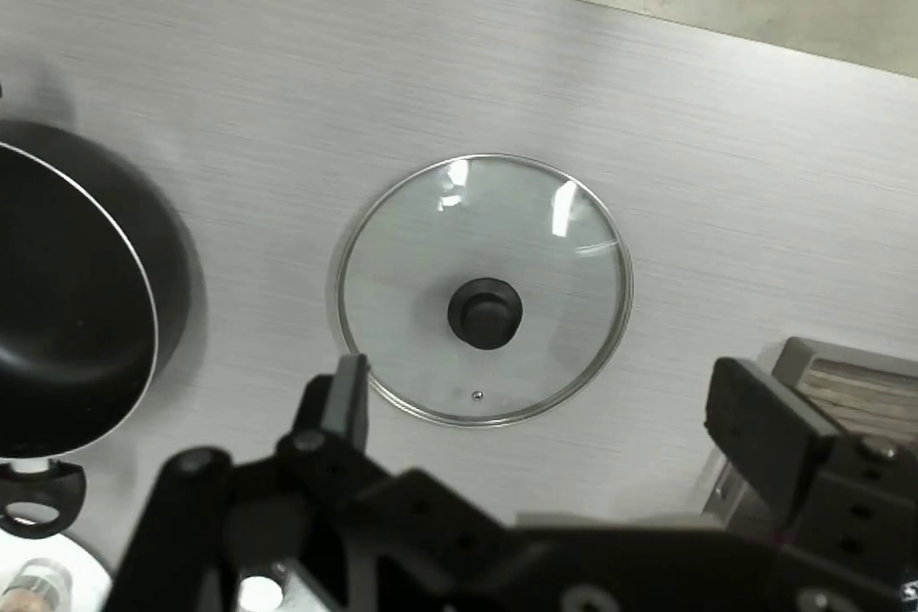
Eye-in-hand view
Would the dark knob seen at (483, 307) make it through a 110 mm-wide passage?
Yes.

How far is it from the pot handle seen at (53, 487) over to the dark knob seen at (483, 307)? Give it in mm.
377

